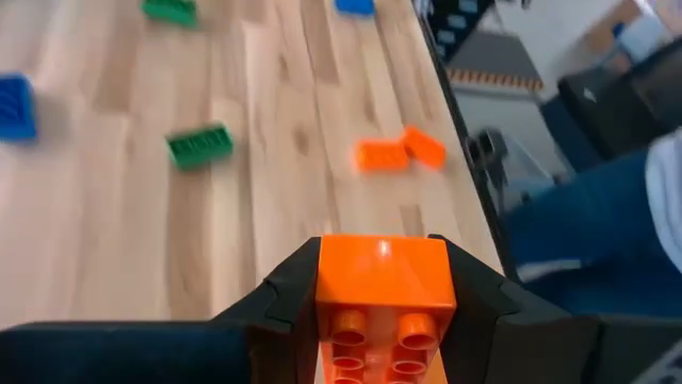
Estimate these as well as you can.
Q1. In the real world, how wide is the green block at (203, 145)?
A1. Maybe 36 mm.

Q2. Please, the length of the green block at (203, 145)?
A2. Maybe 65 mm.

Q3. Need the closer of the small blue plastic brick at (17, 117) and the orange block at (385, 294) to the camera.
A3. That's the orange block.

